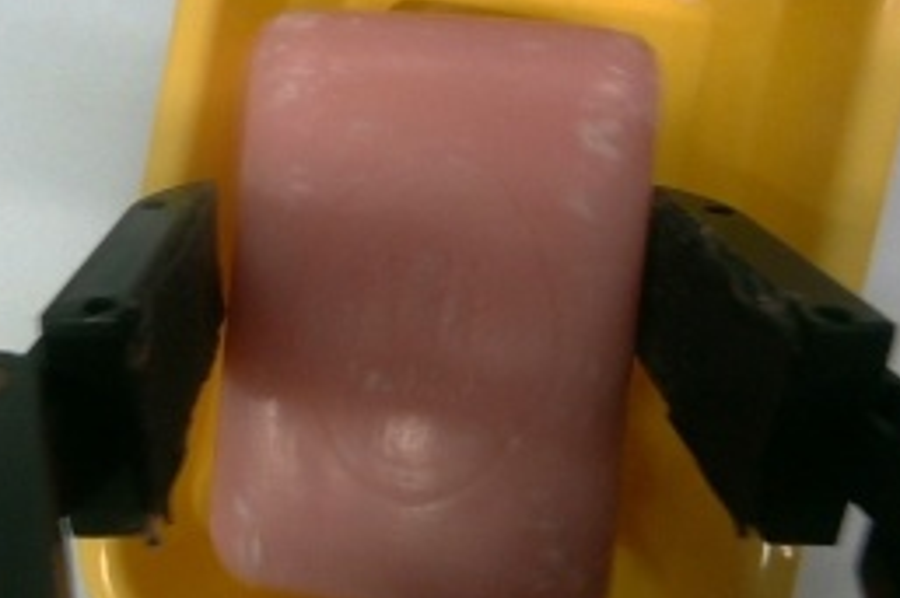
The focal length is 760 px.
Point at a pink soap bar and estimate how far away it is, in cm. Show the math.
Location: (450, 131)
Edges: (232, 298), (633, 333)
Apparent size = √((633 − 232)² + (333 − 298)²) = 403 px
Physical size ≈ 4.2 cm
Distance = focal length × physical size ÷ apparent size = 760 × 4.2 ÷ 403 = 7.9 cm
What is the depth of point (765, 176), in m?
0.105
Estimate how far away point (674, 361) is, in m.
0.079
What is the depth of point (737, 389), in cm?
7.0
